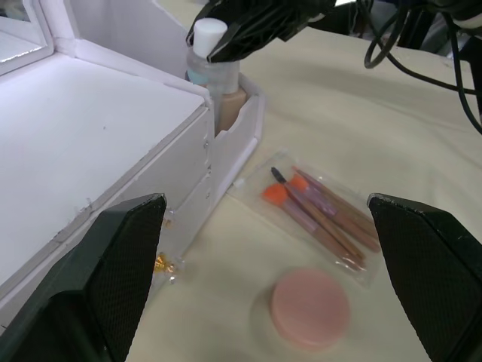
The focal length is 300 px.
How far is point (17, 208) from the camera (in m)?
0.112
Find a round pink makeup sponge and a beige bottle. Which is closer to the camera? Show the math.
Round pink makeup sponge: pixel (310, 308), depth ≈ 20.1 cm
Beige bottle: pixel (235, 97), depth ≈ 27.7 cm
Comparison: 20.1 < 27.7
Answer: round pink makeup sponge
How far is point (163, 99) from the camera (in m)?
0.175
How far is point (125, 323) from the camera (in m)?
0.069
